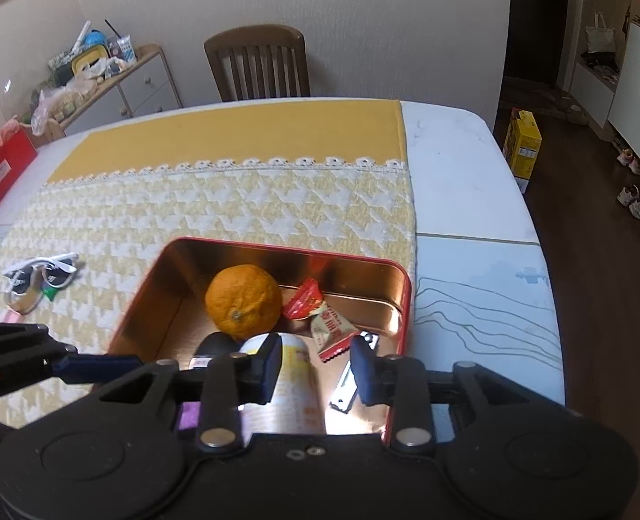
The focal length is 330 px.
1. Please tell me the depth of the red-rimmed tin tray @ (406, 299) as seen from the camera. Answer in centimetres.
18.7
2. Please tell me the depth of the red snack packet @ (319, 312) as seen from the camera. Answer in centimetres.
22.2
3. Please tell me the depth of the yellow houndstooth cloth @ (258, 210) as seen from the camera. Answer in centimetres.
34.0
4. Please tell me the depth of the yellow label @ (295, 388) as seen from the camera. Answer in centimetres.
17.7
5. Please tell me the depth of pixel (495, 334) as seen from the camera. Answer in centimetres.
22.9
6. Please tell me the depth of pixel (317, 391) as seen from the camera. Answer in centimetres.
18.9
